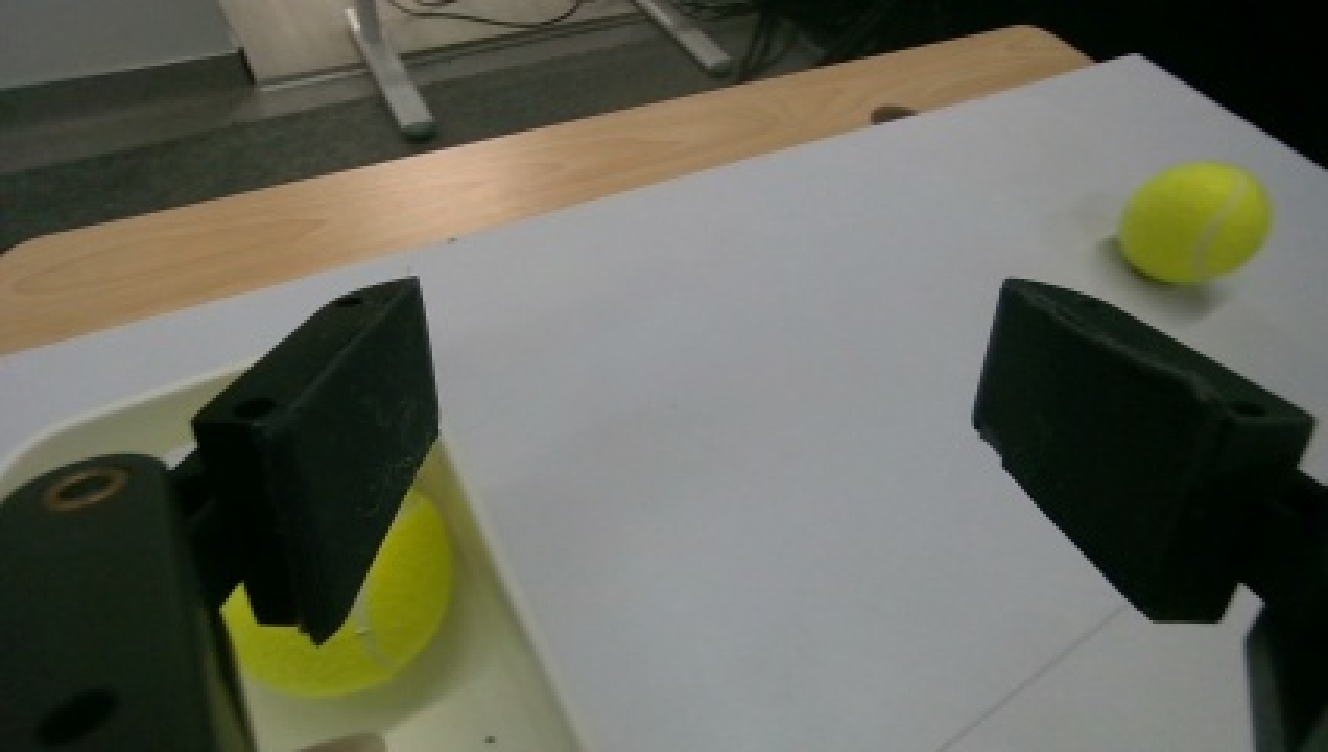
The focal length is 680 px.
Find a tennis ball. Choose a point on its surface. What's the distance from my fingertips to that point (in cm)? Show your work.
Where the fingertips would meet: pixel (693, 346), depth ≈ 10.8 cm
Tennis ball: pixel (1198, 217), depth ≈ 35.4 cm
Forward = object depth − fingertip depth = 35.4 − 10.8 = 24.6 cm
Right of the fingertips ≈ 27.6 cm
Down from the fingertips ≈ -7.9 cm
Straight-line distance = √(forward² + right² + down²) = √(24.6² + 27.6² + (-7.9)²) = 37.8 cm
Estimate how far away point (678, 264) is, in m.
0.36
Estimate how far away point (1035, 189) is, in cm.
43.8
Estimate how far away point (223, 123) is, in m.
1.44
